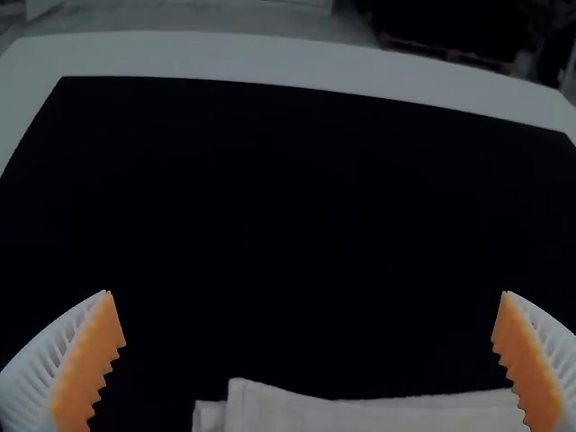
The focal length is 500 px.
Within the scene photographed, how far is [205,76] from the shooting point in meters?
0.794

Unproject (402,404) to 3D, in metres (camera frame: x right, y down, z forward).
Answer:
(0.076, 0.154, 0.395)

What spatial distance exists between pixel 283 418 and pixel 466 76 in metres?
0.889

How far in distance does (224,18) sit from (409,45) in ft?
3.989

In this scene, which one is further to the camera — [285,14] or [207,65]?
[285,14]

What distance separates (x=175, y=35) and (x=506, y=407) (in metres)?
0.895

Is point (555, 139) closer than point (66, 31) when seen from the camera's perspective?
Yes

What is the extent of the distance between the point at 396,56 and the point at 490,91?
0.221m

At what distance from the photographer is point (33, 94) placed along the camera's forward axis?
2.251 feet

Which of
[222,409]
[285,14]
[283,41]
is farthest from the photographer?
[285,14]

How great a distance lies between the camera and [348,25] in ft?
10.513

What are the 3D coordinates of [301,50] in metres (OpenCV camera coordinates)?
(-0.024, -0.350, 0.944)

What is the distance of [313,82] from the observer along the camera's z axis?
2.755 ft

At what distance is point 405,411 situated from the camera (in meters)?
0.384

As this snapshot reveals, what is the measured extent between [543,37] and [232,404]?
3582mm

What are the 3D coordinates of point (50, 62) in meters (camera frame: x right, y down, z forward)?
(-0.507, -0.313, 0.775)

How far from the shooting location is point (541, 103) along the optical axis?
3.373 ft

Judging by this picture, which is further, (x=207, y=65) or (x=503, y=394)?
(x=207, y=65)

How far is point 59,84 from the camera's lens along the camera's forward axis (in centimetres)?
69.2

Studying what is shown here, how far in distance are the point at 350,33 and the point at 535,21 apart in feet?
4.932

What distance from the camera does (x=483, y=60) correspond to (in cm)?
306.0

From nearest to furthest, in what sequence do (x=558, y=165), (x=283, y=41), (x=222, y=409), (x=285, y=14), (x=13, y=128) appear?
(x=222, y=409)
(x=13, y=128)
(x=558, y=165)
(x=283, y=41)
(x=285, y=14)

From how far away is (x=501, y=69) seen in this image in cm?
313.5
